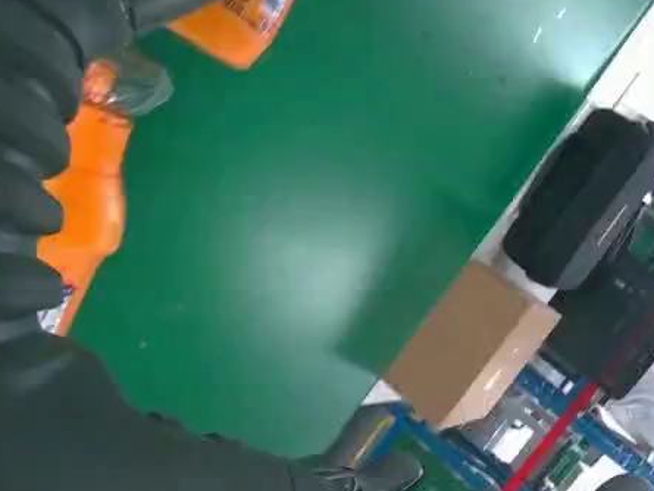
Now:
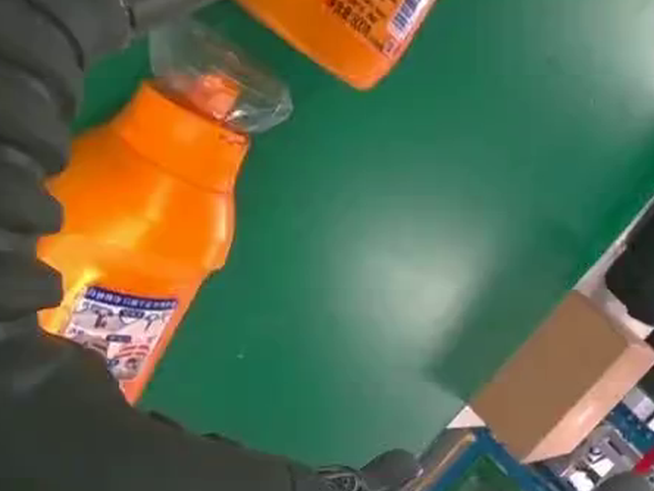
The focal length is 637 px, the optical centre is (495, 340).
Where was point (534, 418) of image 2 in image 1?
[445, 387]
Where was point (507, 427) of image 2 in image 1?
[421, 398]
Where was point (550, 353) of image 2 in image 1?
[455, 321]
